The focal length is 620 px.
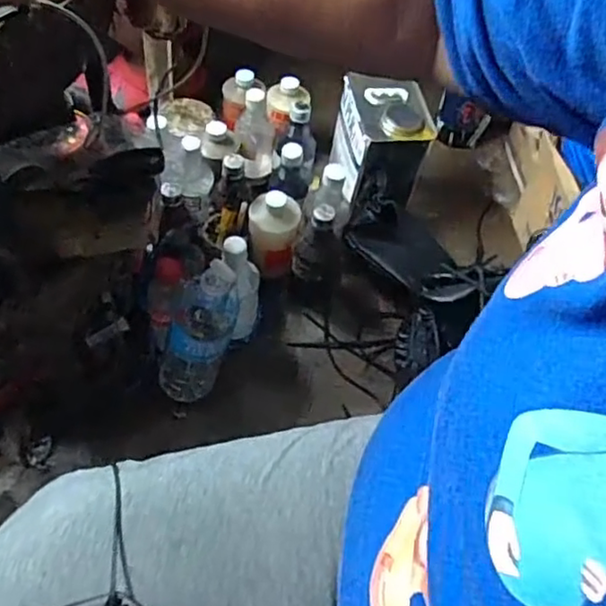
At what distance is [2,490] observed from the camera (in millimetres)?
761

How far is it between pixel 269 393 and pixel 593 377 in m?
0.715

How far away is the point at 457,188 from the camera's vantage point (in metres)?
1.121

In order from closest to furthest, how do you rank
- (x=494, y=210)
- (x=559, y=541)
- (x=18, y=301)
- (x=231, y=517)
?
(x=559, y=541)
(x=231, y=517)
(x=18, y=301)
(x=494, y=210)

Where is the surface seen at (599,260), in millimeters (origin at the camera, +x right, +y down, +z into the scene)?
(96, -14, 206)

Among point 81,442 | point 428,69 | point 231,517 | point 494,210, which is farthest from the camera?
point 494,210

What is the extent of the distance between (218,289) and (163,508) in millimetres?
346

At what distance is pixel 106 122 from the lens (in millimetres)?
687

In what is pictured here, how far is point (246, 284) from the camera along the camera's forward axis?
81.2cm

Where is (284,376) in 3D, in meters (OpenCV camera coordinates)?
(-0.027, 0.101, 0.899)

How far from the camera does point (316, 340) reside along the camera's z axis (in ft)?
3.062

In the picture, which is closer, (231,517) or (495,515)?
(495,515)

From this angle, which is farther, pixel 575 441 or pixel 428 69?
pixel 428 69

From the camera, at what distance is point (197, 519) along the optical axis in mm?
364

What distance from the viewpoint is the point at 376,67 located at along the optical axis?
339 mm

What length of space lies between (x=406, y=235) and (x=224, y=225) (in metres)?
0.270

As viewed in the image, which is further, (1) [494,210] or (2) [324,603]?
(1) [494,210]

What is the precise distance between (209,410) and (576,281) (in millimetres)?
702

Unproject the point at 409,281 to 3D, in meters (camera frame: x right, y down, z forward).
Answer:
(0.152, -0.034, 0.911)

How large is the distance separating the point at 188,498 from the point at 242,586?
0.185 ft

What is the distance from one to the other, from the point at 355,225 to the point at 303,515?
1.933 feet

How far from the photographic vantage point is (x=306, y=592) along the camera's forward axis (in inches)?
13.88

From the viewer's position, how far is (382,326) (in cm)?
95.1
